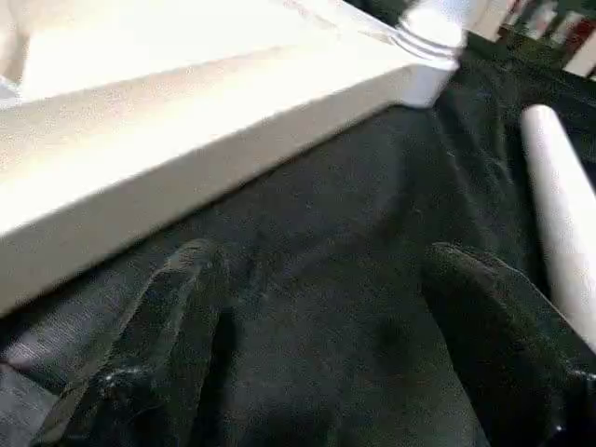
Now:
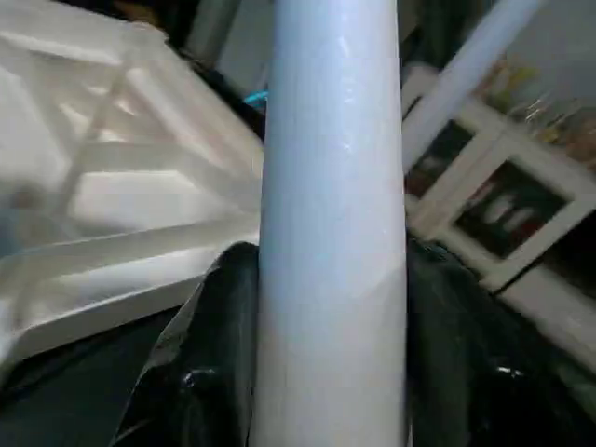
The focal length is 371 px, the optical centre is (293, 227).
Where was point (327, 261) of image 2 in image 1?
out of view
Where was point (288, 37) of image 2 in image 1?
out of view
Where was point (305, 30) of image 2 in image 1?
out of view
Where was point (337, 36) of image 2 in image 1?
out of view
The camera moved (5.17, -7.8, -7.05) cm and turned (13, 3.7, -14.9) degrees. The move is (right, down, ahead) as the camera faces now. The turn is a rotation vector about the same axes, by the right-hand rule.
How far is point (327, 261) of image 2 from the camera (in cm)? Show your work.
Same point in image 1: out of view, so can't triangulate
Estimated depth ≈ 8.2 cm
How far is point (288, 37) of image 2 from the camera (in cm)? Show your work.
Same point in image 1: out of view, so can't triangulate
Estimated depth ≈ 9.8 cm
